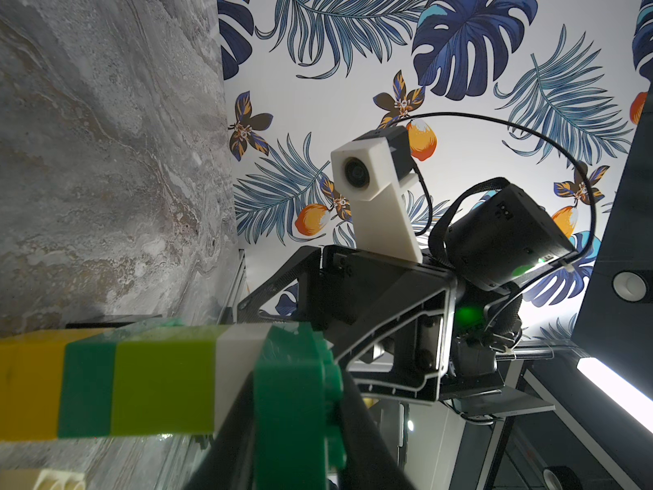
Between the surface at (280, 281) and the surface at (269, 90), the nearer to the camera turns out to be the surface at (280, 281).
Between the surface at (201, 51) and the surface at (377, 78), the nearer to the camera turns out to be the surface at (201, 51).
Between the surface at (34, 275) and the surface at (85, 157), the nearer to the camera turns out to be the surface at (34, 275).
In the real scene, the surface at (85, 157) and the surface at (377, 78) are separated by 0.59 m, point to point.
